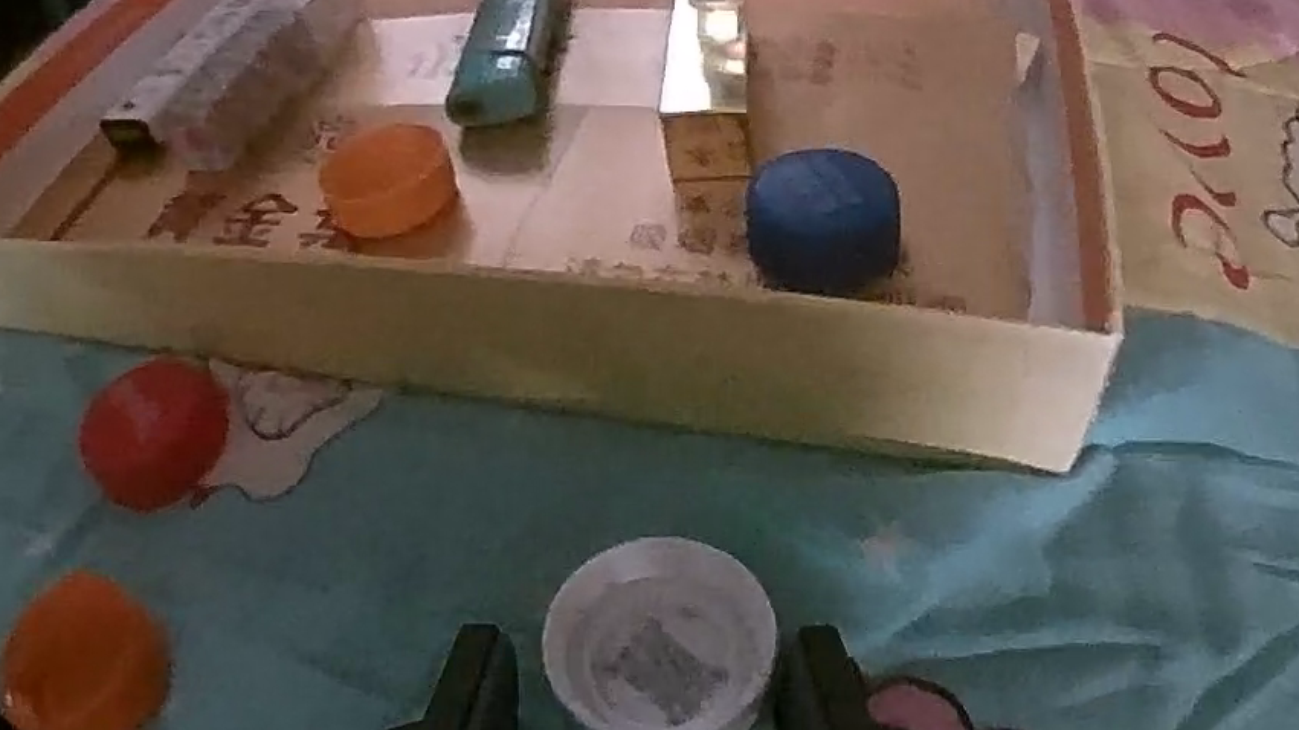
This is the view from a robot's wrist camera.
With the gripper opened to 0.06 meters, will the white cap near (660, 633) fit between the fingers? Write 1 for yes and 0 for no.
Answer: 1
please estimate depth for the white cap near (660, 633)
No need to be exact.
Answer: ~12 centimeters
